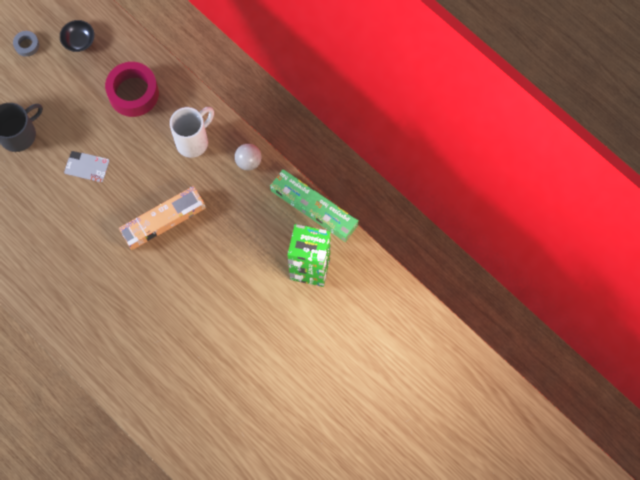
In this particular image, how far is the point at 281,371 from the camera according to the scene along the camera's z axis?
2.61 m

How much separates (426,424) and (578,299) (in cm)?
59.0

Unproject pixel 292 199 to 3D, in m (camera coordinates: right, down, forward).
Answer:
(-0.058, -0.085, 2.681)

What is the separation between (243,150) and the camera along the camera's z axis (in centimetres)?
269.6

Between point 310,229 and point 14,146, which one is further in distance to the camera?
point 14,146

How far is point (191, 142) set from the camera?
8.753ft

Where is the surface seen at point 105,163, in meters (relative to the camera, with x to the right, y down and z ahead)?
(-0.463, -0.165, 2.747)

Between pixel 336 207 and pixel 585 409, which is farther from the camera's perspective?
pixel 585 409

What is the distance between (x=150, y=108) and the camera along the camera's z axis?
277.5cm

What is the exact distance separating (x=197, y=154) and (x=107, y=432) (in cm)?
86.4

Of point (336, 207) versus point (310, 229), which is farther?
point (336, 207)

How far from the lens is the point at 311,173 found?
134.32 inches

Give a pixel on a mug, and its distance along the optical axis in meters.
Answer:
(17, 126), 2.769 meters

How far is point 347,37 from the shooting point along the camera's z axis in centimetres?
283.1

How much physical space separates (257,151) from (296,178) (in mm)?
102

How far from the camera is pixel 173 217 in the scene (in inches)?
105.22

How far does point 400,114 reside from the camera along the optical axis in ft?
9.65

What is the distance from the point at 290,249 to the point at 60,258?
0.53m
